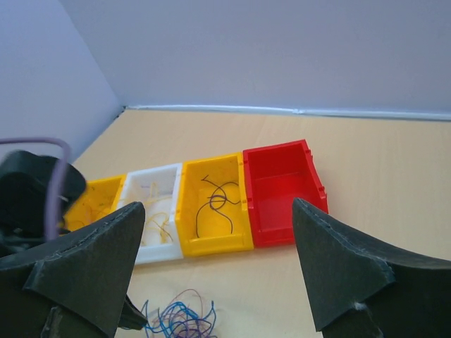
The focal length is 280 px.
distance, fingertips to the yellow bin @ x=212, y=216 - 15.4 inches
